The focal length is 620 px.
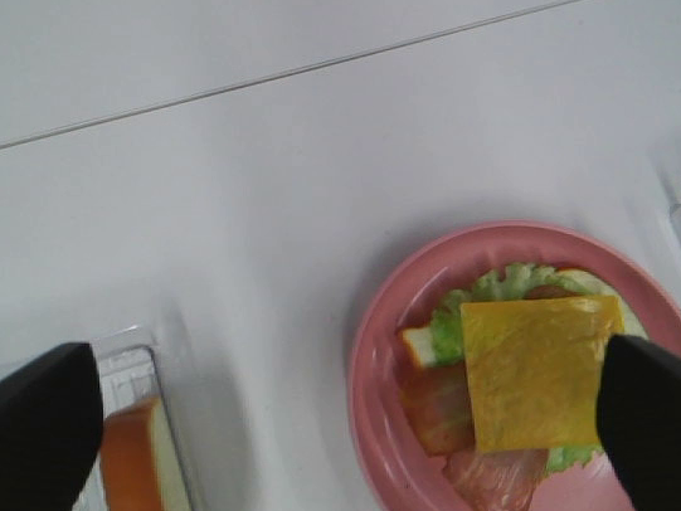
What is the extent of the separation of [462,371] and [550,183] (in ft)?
0.473

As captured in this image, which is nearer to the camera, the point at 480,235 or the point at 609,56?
the point at 480,235

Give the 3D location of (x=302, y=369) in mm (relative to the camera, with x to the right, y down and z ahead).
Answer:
(-23, 69, 383)

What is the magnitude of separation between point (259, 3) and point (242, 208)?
5.84 inches

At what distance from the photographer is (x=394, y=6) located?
0.429 metres

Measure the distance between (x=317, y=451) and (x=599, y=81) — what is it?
308 millimetres

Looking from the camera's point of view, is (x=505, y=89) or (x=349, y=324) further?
(x=505, y=89)

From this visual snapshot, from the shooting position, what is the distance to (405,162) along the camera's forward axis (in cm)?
40.8

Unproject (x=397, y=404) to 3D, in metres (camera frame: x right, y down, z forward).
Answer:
(0.034, 0.088, 0.374)

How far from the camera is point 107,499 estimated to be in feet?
0.789

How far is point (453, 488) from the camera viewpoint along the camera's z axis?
0.362 m

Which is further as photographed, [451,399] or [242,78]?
[242,78]

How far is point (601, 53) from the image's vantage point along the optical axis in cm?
42.7

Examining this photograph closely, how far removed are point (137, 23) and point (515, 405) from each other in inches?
13.54

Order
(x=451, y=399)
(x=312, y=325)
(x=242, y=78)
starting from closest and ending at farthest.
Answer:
(x=451, y=399), (x=312, y=325), (x=242, y=78)

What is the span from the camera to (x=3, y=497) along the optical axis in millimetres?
92

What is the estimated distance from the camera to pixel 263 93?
41.4 centimetres

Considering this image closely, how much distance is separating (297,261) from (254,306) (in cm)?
3.9

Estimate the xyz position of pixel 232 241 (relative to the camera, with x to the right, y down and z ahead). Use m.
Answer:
(-0.069, -0.009, 0.396)

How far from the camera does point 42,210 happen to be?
396 mm

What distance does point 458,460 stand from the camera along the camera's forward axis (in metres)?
0.348

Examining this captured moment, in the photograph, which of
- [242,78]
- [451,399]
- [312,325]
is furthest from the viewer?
[242,78]

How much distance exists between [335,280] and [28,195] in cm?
20.1
